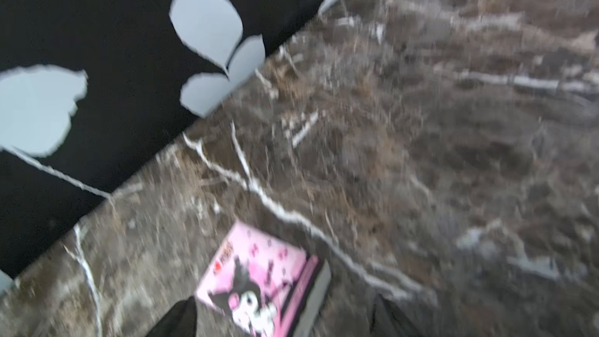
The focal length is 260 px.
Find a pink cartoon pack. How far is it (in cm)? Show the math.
Pixel: (264, 284)
Opposite edges: (210, 264), (316, 316)
Span in pixels = √((316 - 210)² + (316 - 264)²) = 118 px
Actual span ≈ 7.4 cm
Depth = focal length · actual span / span in pixels = 260 · 7.4 / 118 = 16.3 cm
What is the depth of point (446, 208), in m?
0.164
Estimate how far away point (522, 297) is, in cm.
13.0
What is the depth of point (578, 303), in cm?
12.2
